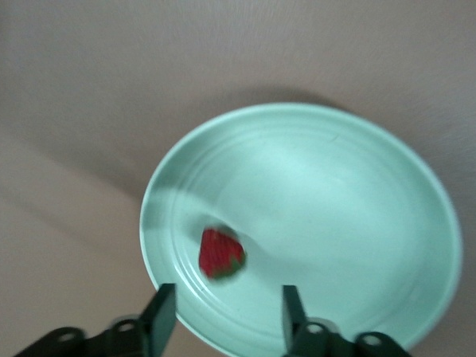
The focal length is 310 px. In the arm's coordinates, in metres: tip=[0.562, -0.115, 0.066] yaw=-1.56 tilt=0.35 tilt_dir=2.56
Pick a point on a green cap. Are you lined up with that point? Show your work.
Green cap: at (235, 267)
Spot straight below the gripper: (250, 248)
Offset right in the image: about -0.008 m
Offset up in the image: about -0.006 m
Image right, in the arm's axes = (cos(yaw), sin(yaw)) = (cos(-1.56), sin(-1.56)) = (0.011, -1.000)
Image up, in the arm's axes = (-sin(yaw), cos(yaw)) = (1.000, 0.011)
Move = offset right * image right + offset up * image up = -0.008 * (0.011, -1.000) + (-0.006) * (1.000, 0.011) = (-0.006, 0.008) m
Target = tip + move = (0.562, -0.115) + (-0.006, 0.008) = (0.556, -0.107) m
Distance to move = sqrt((-0.006)^2 + 0.008^2) = 0.010 m
Lined up (within 0.02 m)? 0.010 < 0.02, so yes
